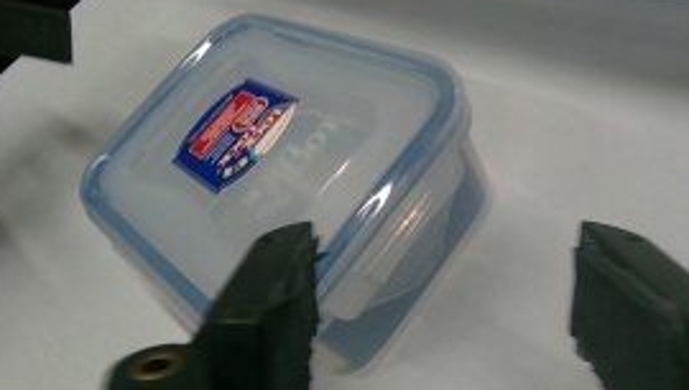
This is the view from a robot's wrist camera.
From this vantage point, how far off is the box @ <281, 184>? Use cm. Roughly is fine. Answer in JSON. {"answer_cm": 15}
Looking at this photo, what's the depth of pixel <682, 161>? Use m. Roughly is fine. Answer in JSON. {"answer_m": 0.15}
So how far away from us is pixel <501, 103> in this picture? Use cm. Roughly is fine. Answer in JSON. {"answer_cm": 20}
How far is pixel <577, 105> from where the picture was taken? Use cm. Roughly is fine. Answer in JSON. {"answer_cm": 18}
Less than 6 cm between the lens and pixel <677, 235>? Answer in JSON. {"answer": false}
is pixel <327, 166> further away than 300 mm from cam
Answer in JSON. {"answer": false}
